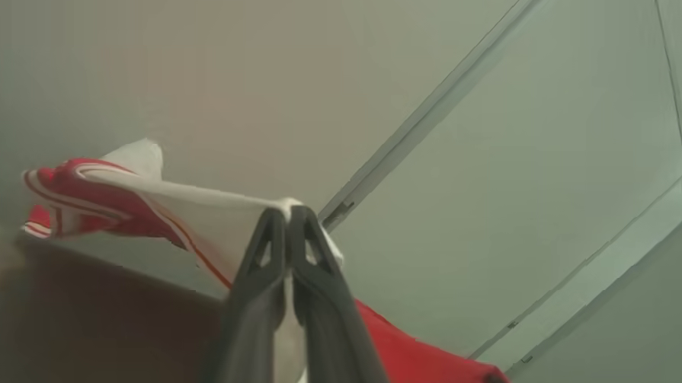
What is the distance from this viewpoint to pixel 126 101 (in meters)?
0.49

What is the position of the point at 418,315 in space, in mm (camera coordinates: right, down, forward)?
(225, 365, 1137)

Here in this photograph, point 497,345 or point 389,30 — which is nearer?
point 389,30

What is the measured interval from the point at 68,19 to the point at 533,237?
1204mm

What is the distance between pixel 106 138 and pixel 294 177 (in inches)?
12.50

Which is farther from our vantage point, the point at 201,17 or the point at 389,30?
the point at 389,30

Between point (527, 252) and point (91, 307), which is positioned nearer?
point (91, 307)

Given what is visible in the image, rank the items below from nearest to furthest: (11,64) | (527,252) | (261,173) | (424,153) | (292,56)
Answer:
(11,64), (292,56), (261,173), (424,153), (527,252)

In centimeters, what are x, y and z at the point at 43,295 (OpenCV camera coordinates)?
(-22.9, 8.1, 26.0)

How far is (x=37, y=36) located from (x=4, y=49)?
41 mm

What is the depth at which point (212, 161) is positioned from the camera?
1.955 feet

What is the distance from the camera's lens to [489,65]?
0.76m

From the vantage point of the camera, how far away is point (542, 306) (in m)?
1.36

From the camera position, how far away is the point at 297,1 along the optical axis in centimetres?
52.9

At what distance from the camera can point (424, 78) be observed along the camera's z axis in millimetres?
707

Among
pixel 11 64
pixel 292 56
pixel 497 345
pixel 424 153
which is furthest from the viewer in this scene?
pixel 497 345

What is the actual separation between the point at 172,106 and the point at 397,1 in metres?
0.39

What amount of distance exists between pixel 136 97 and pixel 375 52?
38.3 centimetres

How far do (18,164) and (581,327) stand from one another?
5.159 feet

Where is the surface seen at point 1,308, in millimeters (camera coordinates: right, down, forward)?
(-231, 81, 223)

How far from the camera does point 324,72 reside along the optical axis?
0.61 metres

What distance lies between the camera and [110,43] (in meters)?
0.44

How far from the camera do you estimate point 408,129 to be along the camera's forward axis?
0.76 meters
